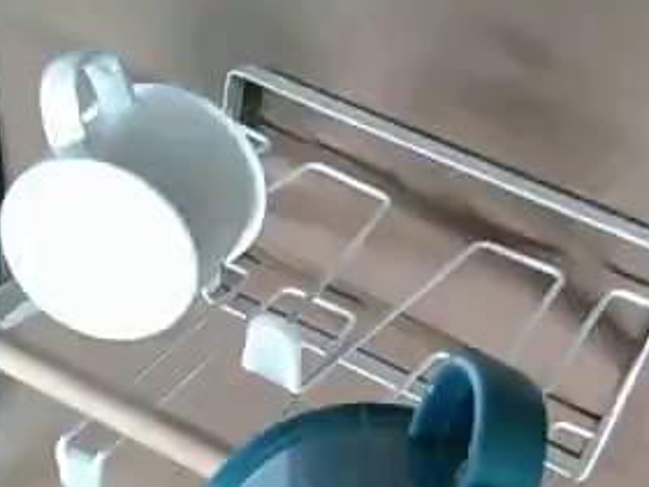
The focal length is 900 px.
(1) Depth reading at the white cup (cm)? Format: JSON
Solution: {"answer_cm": 28.3}
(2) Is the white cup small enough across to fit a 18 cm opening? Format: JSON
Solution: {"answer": true}
